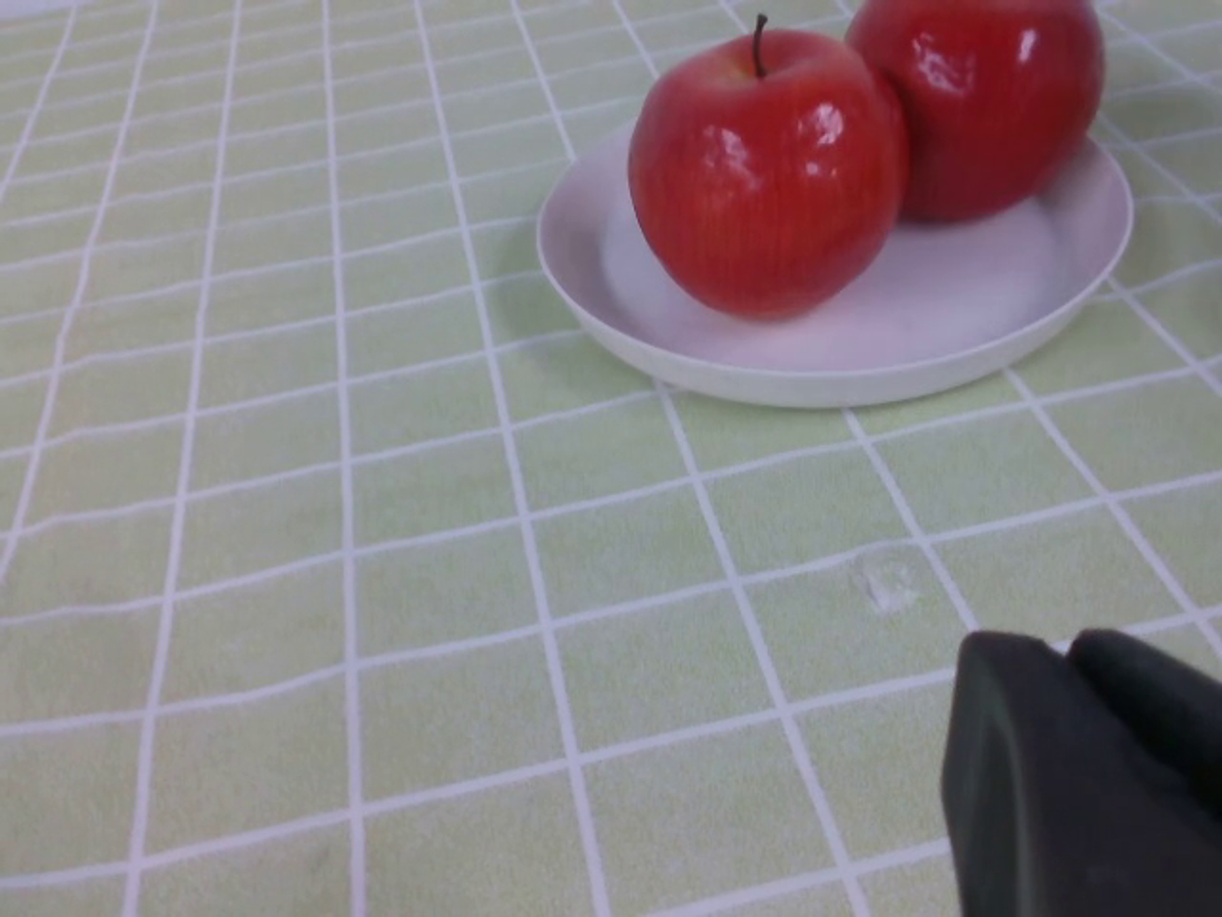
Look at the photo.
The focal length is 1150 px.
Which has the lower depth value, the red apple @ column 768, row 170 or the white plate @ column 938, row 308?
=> The red apple.
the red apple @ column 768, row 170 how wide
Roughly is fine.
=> Around 8 cm.
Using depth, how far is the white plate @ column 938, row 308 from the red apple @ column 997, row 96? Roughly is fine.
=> Around 6 cm.
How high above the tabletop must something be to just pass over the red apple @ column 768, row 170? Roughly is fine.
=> Around 8 cm.
